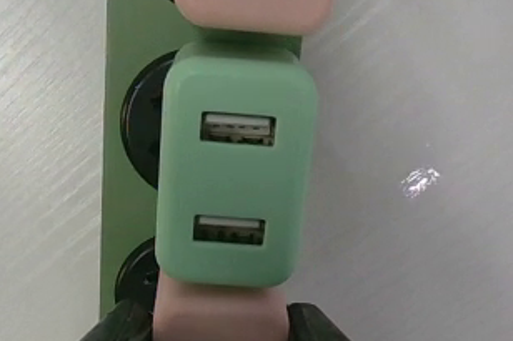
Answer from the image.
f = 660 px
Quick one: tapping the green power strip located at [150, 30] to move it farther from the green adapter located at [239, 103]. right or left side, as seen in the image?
Right

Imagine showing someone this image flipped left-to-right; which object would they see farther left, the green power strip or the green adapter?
The green adapter

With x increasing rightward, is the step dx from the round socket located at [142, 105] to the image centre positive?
Yes

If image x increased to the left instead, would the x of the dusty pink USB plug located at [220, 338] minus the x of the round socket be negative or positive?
Negative

